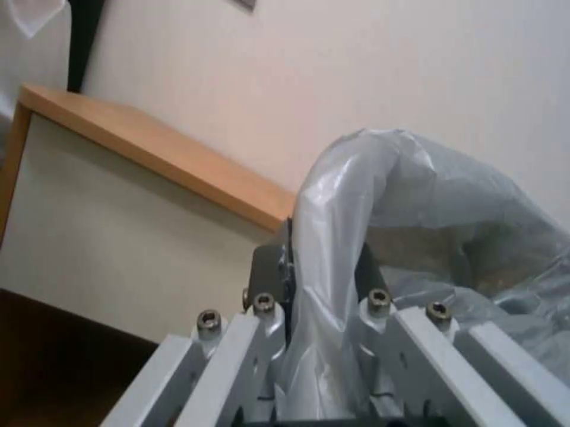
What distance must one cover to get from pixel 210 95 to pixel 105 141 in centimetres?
33.9

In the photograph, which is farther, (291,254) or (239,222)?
(239,222)

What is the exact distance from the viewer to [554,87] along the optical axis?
684mm

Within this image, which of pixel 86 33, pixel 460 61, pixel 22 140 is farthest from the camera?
pixel 460 61

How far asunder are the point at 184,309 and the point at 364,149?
293 millimetres

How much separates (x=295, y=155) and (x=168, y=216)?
0.385 metres

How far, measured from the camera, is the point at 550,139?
28.20 inches

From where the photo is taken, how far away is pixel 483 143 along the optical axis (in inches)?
27.65

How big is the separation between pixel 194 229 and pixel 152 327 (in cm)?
10.5

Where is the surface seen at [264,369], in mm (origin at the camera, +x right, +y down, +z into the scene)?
(-6, 36, 92)

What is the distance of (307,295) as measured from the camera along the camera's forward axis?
0.105m

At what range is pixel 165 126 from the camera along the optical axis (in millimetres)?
582

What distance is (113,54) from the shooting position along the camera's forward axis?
56.1 centimetres

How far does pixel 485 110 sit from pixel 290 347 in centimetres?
79.0

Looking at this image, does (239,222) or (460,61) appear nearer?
(239,222)

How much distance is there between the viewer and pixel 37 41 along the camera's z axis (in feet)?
1.175

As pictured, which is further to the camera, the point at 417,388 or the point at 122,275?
the point at 122,275

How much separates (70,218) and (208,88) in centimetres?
36.7

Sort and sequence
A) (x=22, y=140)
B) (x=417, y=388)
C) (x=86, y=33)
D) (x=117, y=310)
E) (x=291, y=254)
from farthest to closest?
(x=86, y=33) → (x=117, y=310) → (x=22, y=140) → (x=291, y=254) → (x=417, y=388)

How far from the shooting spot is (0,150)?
331 millimetres

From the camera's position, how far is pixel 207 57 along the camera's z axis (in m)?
0.590

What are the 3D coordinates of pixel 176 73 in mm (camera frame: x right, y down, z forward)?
(-219, -224, 587)

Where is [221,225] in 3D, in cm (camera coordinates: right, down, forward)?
(-7.3, 0.6, 33.8)
